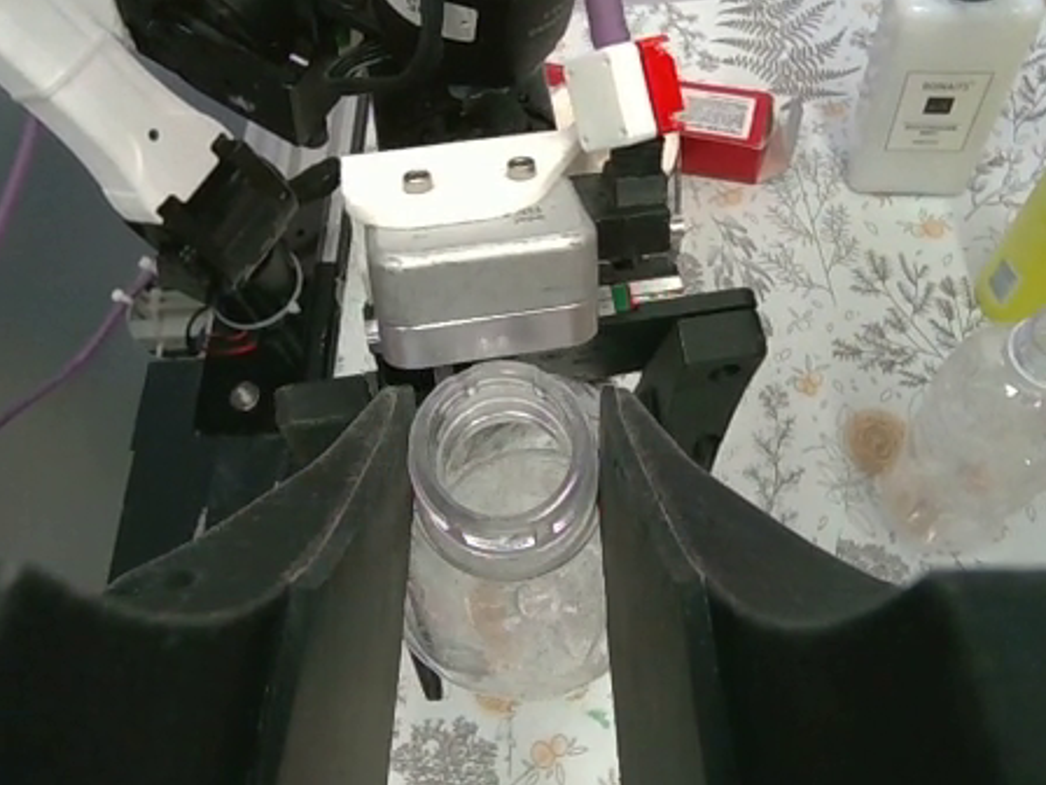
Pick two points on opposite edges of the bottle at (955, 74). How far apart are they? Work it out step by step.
Physical size ≈ 8.0 cm
Edges: (871, 51), (1010, 89)
Size in pixels = √((1010 − 871)² + (89 − 51)²) = 144 px
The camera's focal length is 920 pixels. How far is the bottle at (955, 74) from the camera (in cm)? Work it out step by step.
Depth = focal length × physical size ÷ size in pixels = 920 × 8.0 ÷ 144 = 51.1 cm
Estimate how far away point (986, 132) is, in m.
0.547
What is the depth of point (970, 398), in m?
0.371
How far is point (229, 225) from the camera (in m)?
0.516
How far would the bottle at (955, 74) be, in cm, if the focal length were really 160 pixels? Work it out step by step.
Depth = focal length × physical size ÷ size in pixels = 160 × 8.0 ÷ 144 = 8.9 cm
